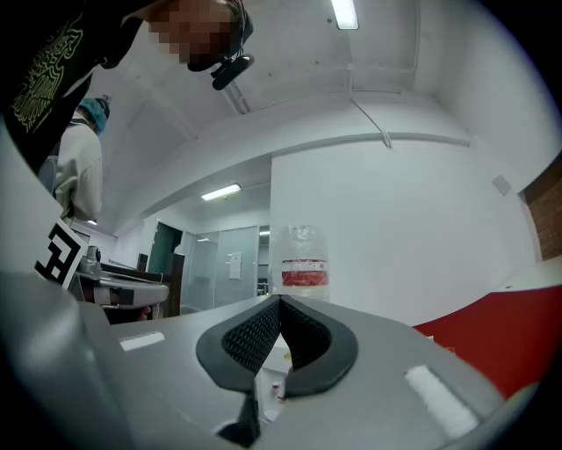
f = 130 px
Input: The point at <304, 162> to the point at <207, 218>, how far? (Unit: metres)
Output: 3.86 m
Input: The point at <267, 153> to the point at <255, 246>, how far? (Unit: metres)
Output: 2.35 m
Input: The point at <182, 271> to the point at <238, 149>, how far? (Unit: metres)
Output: 1.55 m
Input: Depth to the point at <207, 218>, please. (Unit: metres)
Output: 3.98 m
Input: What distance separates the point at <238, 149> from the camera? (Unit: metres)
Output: 1.37 m
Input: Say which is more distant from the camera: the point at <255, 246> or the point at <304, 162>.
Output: the point at <255, 246>
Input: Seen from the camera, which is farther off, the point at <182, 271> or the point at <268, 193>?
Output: the point at <268, 193>
